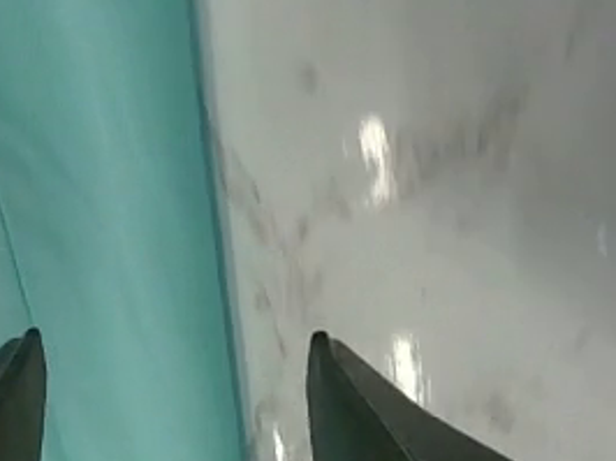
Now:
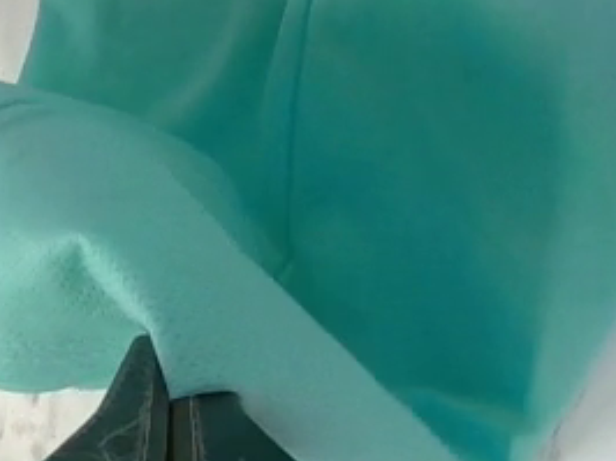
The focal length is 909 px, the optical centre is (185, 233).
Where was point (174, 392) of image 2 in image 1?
on the gripper
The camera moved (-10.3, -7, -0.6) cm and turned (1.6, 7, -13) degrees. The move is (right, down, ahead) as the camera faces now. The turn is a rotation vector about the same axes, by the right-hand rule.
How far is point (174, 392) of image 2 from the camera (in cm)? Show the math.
Match in image 1: it moves with the camera, so can't triangulate
Depth: about 11.9 cm
